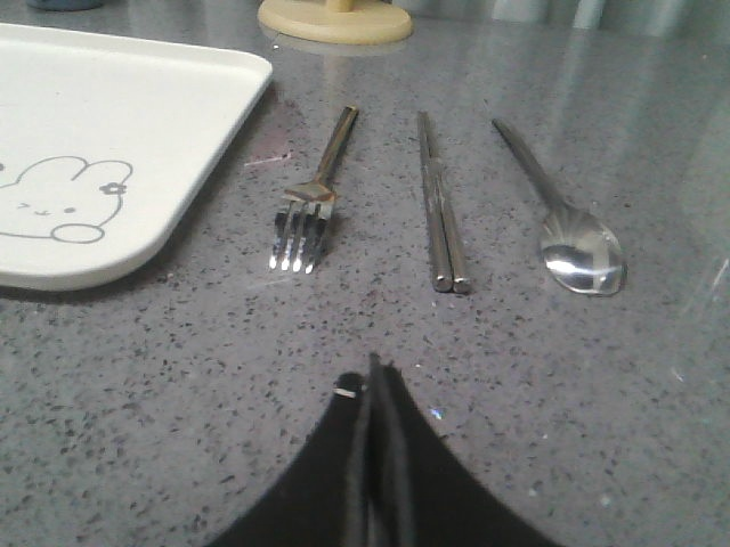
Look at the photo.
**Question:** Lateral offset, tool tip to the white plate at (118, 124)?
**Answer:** 141 mm to the left.

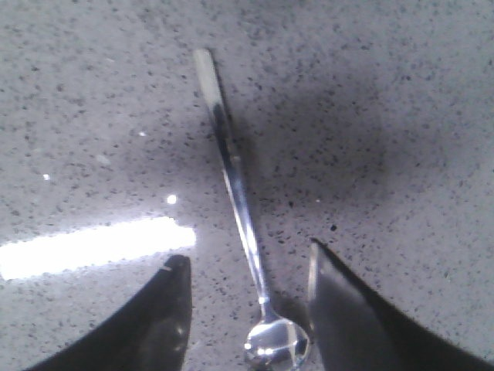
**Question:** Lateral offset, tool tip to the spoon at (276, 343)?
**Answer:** 14 mm to the right.

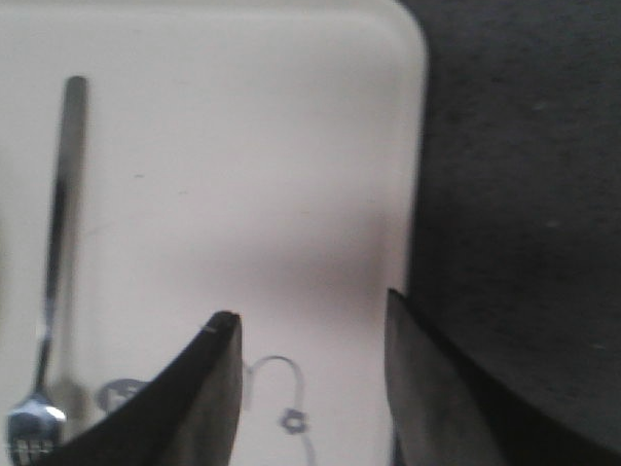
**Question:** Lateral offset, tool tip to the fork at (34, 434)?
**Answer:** 114 mm to the left.

